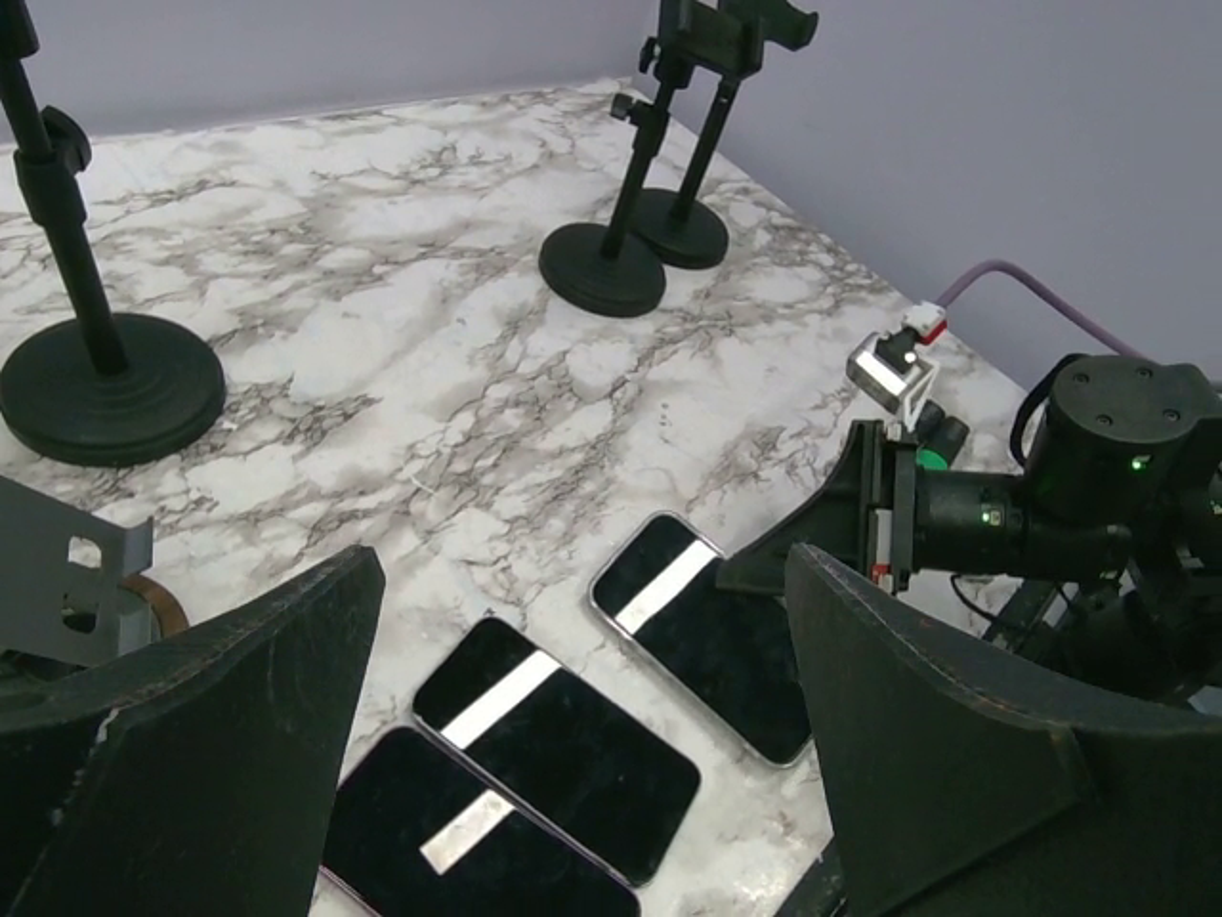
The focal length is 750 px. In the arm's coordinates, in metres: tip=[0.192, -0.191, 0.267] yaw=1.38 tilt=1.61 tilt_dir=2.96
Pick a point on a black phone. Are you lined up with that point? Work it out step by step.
Black phone: at (422, 841)
Going straight down, the gripper lands at: (440, 875)
Gap right in the picture ≈ -0.011 m
Gap up in the picture ≈ 0.013 m
Picture right, in the arm's axes = (cos(yaw), sin(yaw)) = (cos(1.38), sin(1.38)) = (0.190, 0.982)
Picture up, in the arm's axes = (-sin(yaw), cos(yaw)) = (-0.982, 0.190)
Move = gap right * picture right + gap up * picture up = -0.011 * (0.190, 0.982) + 0.013 * (-0.982, 0.190) = (-0.015, -0.008) m
Goal = tip + move = (0.192, -0.191) + (-0.015, -0.008) = (0.177, -0.199) m
Distance to move = sqrt((-0.015)^2 + (-0.008)^2) = 0.017 m
Lined up (within 0.02 m)? 0.017 < 0.02, so yes
